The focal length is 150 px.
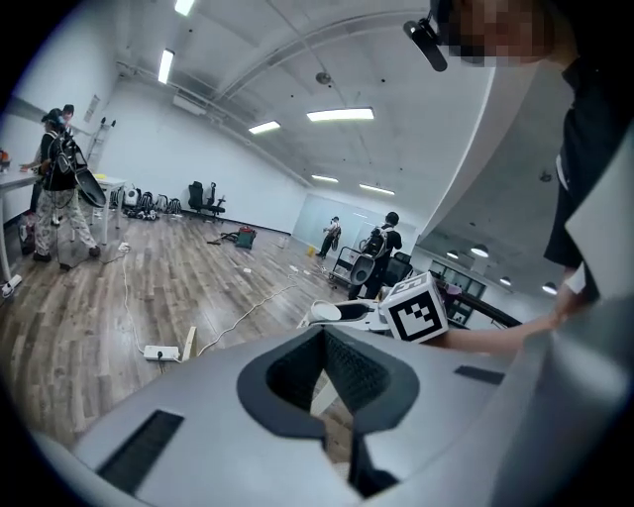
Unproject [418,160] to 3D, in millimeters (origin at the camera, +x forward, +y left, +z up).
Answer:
(3197, -2653, 2429)

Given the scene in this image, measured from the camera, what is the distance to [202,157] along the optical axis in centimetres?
336.4

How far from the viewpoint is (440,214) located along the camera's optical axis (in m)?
2.37

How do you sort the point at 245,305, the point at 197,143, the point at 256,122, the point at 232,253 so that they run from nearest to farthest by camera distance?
the point at 245,305
the point at 232,253
the point at 197,143
the point at 256,122

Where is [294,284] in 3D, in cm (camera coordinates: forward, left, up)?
(238.1, 38.7, -53.0)

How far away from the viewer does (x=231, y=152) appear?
3.95 meters

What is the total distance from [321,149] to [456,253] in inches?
271.86

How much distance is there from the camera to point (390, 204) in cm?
528.5

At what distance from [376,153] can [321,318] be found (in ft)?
16.25

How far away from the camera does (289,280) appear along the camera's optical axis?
8.087ft

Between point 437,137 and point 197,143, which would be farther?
point 197,143

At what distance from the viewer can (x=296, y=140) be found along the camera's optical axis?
174.27 inches

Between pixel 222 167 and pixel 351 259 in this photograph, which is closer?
pixel 351 259

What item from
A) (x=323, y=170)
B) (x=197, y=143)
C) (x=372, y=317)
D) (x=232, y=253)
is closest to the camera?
(x=372, y=317)

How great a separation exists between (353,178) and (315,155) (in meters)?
1.80

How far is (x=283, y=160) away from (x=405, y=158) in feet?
13.76

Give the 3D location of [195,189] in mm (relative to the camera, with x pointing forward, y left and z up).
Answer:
(3505, 3617, 1842)

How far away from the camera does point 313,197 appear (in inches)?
258.78

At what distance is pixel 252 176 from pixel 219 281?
4.69 meters

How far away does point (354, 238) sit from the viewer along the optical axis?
5661 millimetres

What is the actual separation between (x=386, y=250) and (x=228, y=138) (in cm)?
549.6

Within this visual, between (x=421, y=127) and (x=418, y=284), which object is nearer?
(x=418, y=284)

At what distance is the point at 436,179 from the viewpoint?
3.50 m
